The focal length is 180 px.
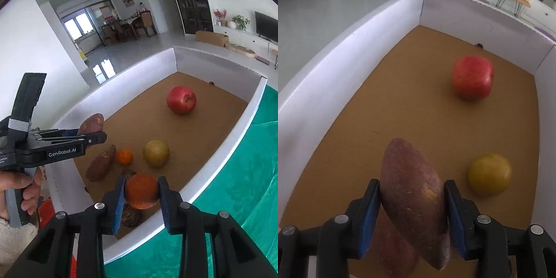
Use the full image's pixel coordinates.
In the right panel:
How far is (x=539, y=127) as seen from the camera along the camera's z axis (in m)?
0.27

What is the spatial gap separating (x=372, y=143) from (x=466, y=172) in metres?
0.12

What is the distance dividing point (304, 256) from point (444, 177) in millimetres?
171

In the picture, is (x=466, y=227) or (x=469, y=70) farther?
(x=469, y=70)

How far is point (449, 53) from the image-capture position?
31.2 cm

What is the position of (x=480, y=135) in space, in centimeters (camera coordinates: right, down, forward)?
(8.7, -0.4, 24.0)

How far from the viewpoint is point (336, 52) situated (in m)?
0.15

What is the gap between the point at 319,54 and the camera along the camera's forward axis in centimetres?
14.3

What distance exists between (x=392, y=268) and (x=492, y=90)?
0.961 ft

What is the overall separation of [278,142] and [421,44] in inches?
11.54

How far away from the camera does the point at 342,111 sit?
8.91 inches

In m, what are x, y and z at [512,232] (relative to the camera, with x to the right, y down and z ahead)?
(0.046, 0.044, 0.070)

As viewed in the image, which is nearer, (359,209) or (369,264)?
(359,209)

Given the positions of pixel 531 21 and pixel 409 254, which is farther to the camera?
pixel 531 21

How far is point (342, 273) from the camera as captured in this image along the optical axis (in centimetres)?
4.6

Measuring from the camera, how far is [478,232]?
0.237 ft

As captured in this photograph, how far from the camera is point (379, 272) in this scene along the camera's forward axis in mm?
150

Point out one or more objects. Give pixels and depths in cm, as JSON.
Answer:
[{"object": "red apple", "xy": [472, 76], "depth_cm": 22.2}, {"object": "yellow-green fruit", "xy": [490, 173], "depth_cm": 17.4}, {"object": "white-walled box", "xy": [342, 42], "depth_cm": 15.4}]
